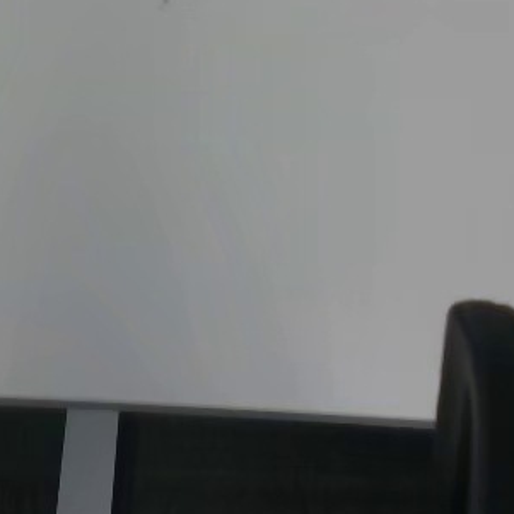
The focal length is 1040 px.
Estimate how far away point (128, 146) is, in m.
0.517
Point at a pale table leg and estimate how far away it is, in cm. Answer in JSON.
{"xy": [84, 511], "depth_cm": 113.5}
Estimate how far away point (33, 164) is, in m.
0.512
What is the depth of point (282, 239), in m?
0.495
